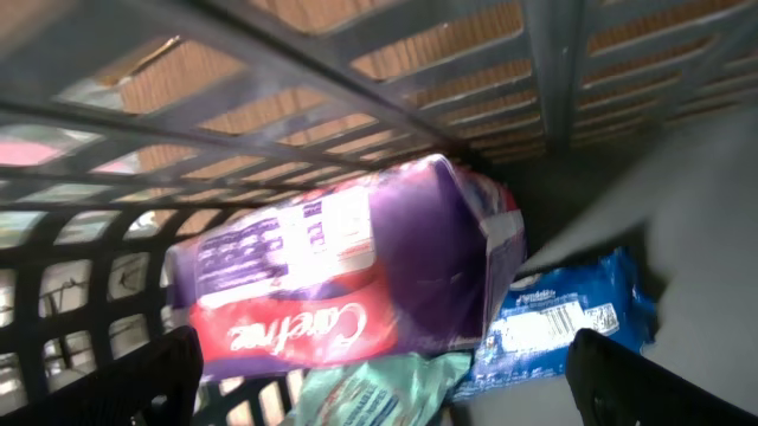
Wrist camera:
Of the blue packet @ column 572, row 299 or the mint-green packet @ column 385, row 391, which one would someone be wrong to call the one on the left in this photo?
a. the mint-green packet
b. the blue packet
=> b
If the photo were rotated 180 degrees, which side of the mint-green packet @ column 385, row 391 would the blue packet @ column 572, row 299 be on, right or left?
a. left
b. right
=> a
